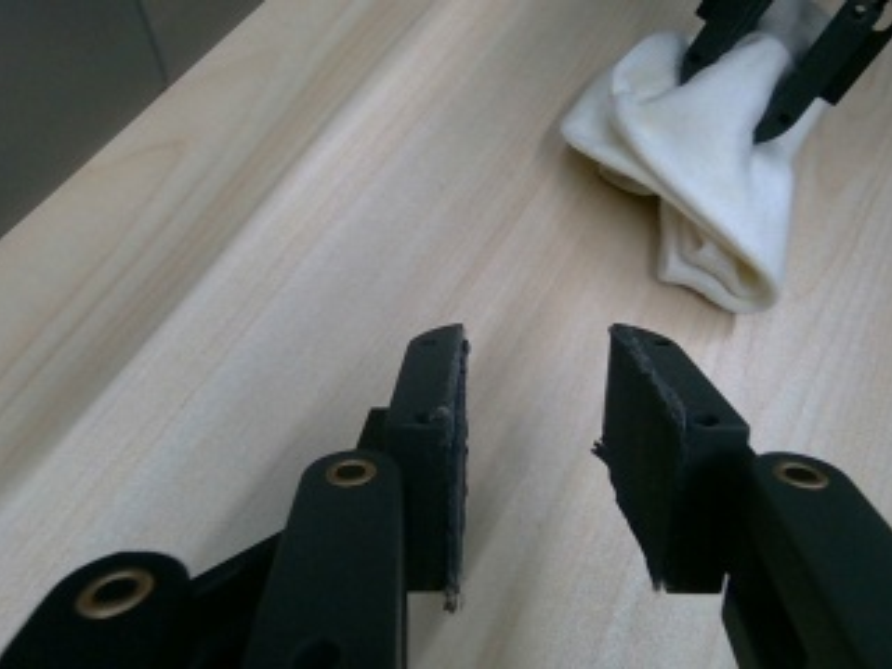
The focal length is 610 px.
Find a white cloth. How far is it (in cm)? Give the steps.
Position in the image: (664, 132)
Endpoints: (571, 109), (791, 161)
Span in the image = sqrt((791 - 571)^2 + (161 - 109)^2) = 226 px
Actual span: about 6.2 cm
Distance = focal length * actual span / span in the image = 610 * 6.2 / 226 = 16.7 cm
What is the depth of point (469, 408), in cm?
14.5
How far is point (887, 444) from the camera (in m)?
0.159
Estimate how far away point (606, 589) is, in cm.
13.4
